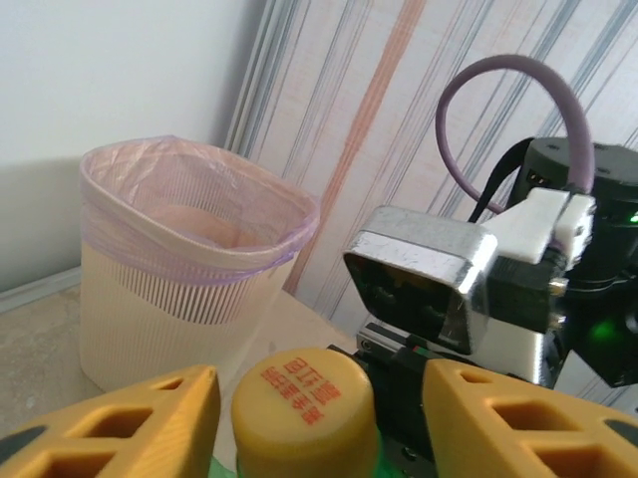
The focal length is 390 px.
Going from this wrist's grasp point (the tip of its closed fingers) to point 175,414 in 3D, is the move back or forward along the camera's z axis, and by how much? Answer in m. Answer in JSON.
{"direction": "back", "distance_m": 0.026}

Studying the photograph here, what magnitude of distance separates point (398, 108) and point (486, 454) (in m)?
0.734

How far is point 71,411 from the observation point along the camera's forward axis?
6.6 cm

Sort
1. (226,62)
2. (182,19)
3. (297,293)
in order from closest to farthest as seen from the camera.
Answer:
1. (182,19)
2. (226,62)
3. (297,293)

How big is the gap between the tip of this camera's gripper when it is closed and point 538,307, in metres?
0.061

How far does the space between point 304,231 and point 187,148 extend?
0.235 m

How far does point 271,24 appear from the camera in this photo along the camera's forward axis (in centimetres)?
76.0

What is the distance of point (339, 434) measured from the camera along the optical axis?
0.235 feet

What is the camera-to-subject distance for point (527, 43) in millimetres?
614

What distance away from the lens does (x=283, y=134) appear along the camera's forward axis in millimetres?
843

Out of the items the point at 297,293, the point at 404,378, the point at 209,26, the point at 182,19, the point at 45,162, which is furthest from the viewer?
the point at 297,293

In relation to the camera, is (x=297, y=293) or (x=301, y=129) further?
(x=297, y=293)

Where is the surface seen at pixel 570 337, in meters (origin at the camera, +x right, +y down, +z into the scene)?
(0.137, 0.054, 0.206)

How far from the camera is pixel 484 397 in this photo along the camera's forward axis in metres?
0.068

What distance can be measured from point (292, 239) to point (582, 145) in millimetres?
311

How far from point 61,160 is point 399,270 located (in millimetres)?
689

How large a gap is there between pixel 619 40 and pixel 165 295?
0.714 m

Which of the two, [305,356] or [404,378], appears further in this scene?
[404,378]

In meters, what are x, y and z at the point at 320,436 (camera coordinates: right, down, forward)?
(0.001, 0.037, 0.071)

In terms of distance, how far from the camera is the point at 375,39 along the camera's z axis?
0.710 meters

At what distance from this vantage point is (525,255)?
0.107 metres

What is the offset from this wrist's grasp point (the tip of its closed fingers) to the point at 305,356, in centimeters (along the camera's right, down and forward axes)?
(-0.3, -0.8, -0.9)

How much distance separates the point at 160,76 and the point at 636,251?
2.428 ft

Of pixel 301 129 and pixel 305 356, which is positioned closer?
pixel 305 356

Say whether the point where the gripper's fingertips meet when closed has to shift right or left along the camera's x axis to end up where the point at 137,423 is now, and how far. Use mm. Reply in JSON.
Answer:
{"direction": "left", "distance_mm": 31}

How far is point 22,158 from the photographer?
0.573 m

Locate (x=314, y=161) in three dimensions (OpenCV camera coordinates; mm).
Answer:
(-1, -159, 830)
